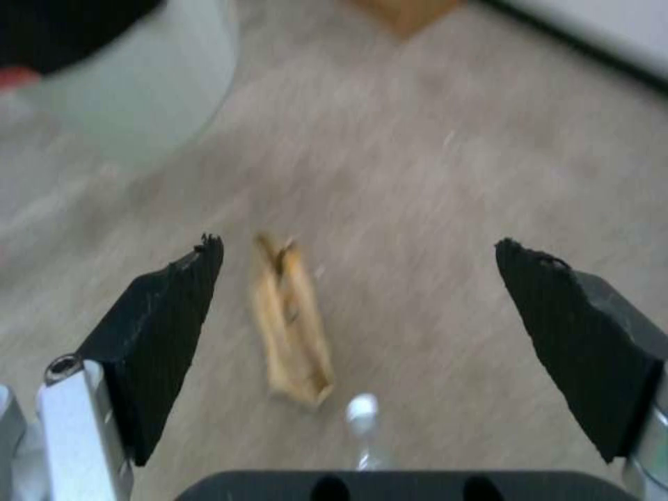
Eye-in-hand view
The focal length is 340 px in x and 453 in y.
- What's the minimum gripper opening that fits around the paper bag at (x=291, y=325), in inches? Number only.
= 3.4
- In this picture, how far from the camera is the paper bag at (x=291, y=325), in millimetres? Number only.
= 431
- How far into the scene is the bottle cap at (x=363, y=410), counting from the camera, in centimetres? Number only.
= 41.9
